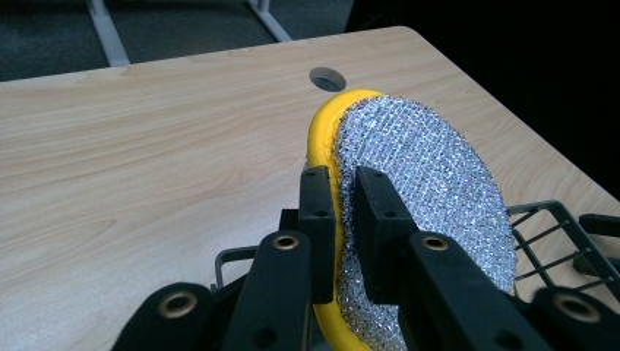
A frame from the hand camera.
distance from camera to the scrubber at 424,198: 4 inches
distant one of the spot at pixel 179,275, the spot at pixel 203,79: the spot at pixel 203,79
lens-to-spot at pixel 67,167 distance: 10 inches
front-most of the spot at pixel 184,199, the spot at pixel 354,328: the spot at pixel 354,328
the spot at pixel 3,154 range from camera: 10 inches
